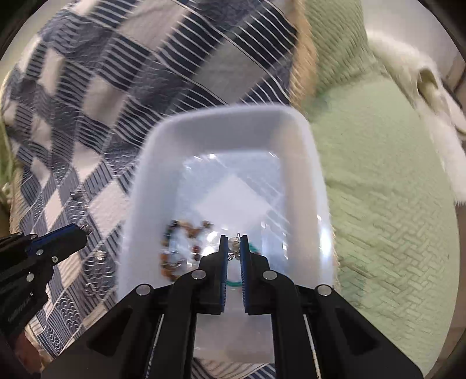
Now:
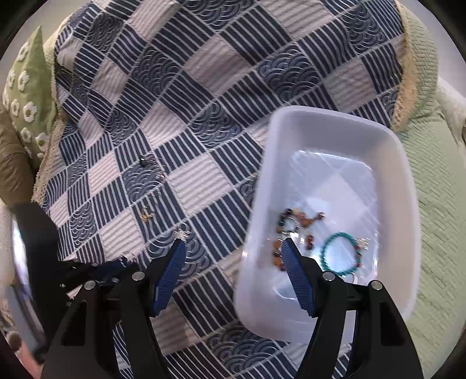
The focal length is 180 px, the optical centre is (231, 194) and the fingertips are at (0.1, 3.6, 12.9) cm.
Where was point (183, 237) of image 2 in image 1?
[101, 256]
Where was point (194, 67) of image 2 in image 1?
[88, 108]
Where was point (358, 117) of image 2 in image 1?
[243, 105]
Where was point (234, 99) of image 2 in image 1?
[125, 125]
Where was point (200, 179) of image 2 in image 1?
[110, 204]
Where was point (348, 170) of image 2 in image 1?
[247, 165]
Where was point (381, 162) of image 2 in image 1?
[284, 146]
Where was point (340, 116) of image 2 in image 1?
[217, 113]
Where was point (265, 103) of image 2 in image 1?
[148, 121]
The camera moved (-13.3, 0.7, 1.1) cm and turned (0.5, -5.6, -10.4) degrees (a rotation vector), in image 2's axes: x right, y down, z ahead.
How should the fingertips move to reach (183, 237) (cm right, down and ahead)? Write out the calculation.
Same point in image 1: (101, 256)
Lens distortion: too large to triangulate
Depth ≈ 22.7 cm
Right of the camera ≈ -6.4 cm
Down from the camera ≈ 5.8 cm
From the fingertips = (right, down, depth) - fingertips = (-6.4, 5.8, 22.7) - (0.1, 3.6, 12.9) = (-6.5, 2.2, 9.8) cm
Would the fingertips close on that exact spot? no
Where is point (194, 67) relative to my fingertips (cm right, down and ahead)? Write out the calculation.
Same point in image 1: (88, 108)
Lens distortion: too large to triangulate
Depth ≈ 21.4 cm
Right of the camera ≈ -5.4 cm
Down from the camera ≈ -18.7 cm
From the fingertips = (right, down, depth) - fingertips = (-5.4, -18.7, 21.4) - (0.1, 3.6, 12.9) = (-5.5, -22.3, 8.5) cm
Would the fingertips close on that exact spot? no
